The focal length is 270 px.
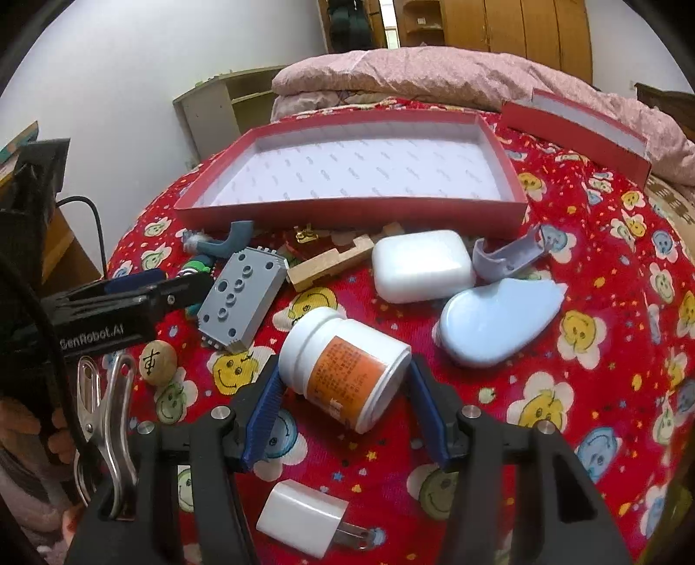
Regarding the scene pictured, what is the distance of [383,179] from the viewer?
0.211 meters

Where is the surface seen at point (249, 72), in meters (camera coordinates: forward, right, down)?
(1.017, -0.540, -1.203)

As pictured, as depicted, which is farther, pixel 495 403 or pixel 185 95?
pixel 185 95

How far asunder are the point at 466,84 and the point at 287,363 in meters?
0.776

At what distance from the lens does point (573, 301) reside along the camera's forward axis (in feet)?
0.391

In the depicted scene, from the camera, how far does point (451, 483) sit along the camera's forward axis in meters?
0.086

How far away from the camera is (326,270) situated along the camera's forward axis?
6.04 inches

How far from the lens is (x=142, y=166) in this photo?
3.114 feet

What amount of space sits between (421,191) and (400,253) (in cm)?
8.6

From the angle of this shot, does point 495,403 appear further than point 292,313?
No

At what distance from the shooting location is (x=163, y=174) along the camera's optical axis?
3.596 ft

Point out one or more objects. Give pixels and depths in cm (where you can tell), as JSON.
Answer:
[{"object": "open red box", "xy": [348, 213], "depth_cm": 16.4}, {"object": "orange label", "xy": [343, 370], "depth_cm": 9.0}, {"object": "box lid", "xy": [578, 126]}, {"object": "white case", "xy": [421, 272], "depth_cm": 12.9}, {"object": "pale blue shell", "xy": [495, 322], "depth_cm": 11.3}, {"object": "grey studded brick", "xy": [241, 300], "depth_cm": 14.5}]

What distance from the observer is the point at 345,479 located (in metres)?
0.095

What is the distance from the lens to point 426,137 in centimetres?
25.2

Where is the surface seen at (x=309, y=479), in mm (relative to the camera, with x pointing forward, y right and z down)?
(97, -17, 83)

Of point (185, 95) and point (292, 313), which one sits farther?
point (185, 95)

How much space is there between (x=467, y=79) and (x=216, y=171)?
68.3 centimetres

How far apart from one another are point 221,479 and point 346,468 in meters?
0.067
